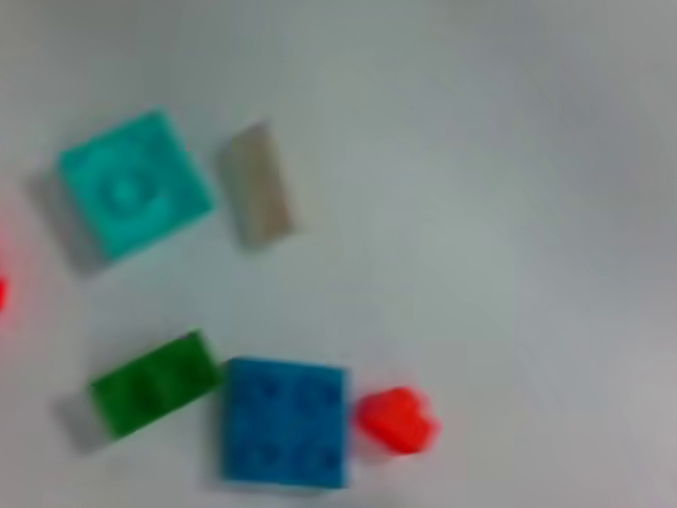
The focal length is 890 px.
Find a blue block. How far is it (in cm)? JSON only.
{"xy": [285, 408], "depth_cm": 22.8}
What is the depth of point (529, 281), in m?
0.265
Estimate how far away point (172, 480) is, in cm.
22.8
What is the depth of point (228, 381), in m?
0.234
